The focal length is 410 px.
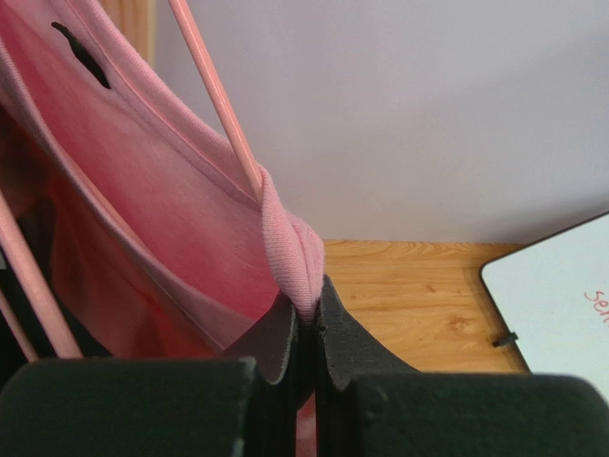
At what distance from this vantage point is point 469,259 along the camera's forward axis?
0.750 m

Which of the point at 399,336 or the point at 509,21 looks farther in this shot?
the point at 399,336

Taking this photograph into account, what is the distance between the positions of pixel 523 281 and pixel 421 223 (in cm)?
20.2

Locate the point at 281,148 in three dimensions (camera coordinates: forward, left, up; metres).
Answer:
(0.446, 0.024, 0.086)

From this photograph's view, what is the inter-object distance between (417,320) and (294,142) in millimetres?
368

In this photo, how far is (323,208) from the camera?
57.3cm

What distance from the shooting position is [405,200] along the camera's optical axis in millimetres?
591

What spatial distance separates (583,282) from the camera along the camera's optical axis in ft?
2.151

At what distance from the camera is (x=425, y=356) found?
62.3cm

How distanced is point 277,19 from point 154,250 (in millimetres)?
228

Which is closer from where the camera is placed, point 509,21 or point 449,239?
point 509,21

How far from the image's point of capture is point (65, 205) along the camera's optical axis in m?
0.159

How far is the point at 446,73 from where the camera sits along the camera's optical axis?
1.265ft

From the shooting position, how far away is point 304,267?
11.6 cm

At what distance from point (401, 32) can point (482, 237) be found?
1.720ft

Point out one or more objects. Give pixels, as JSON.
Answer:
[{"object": "large light-pink cotton t-shirt", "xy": [157, 200]}, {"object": "thin pink triangular hanger", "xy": [219, 105]}]

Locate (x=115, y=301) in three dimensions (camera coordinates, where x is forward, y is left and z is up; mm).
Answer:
(170, 78, -30)
